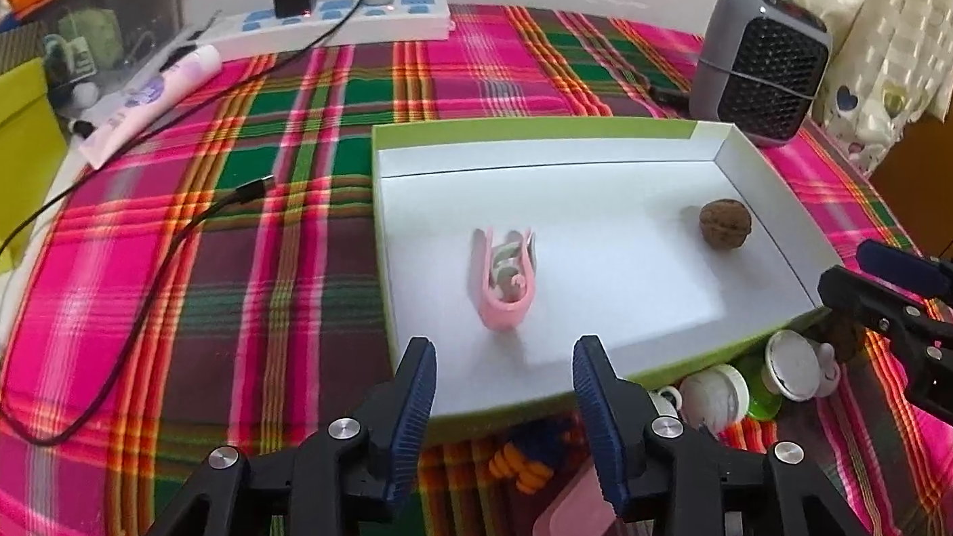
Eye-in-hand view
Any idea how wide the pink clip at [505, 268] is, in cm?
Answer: 2.3 centimetres.
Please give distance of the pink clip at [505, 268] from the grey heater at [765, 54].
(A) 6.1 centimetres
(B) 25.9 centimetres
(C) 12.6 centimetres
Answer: (B) 25.9 centimetres
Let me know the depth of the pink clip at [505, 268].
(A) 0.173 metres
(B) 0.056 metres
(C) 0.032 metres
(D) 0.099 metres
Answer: (A) 0.173 metres
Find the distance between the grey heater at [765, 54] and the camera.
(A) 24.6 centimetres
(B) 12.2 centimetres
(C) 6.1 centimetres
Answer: (A) 24.6 centimetres
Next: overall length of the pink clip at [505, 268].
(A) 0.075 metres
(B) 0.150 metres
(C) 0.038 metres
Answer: (C) 0.038 metres
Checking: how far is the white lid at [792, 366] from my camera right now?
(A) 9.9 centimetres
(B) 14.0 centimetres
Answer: (B) 14.0 centimetres
